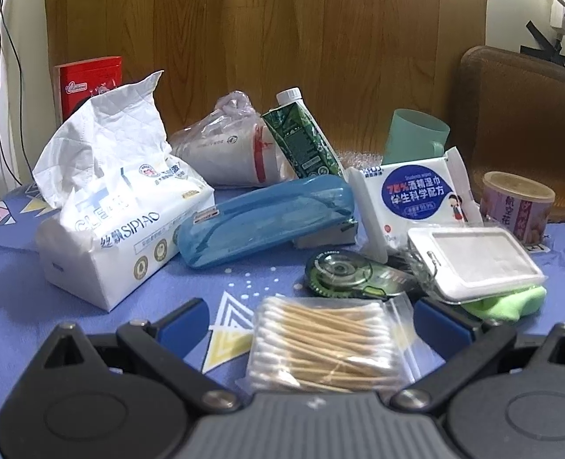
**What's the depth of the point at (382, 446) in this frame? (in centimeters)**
Maybe 4.5 centimeters.

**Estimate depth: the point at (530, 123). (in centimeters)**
It's about 40.2 centimeters away.

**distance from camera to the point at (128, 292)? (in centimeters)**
It's roughly 21.0 centimeters from the lens.

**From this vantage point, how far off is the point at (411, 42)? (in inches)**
It's roughly 16.0 inches from the lens.

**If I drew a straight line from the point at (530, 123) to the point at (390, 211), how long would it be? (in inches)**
They're about 15.6 inches apart.

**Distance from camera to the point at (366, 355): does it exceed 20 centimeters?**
No

